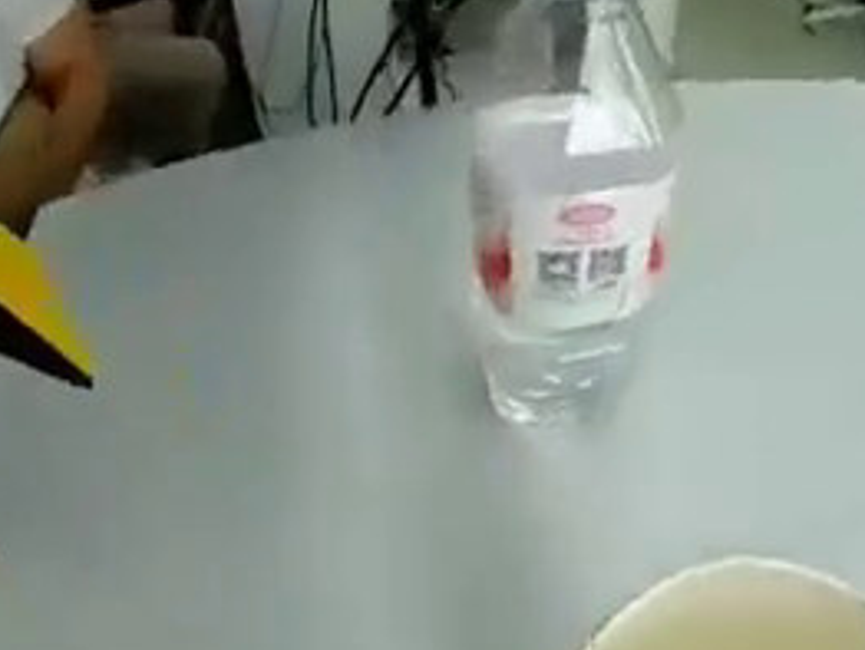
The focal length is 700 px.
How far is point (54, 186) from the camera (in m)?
0.53
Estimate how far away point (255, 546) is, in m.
0.22
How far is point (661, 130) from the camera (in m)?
0.16
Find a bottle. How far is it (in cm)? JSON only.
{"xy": [569, 150], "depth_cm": 15.6}
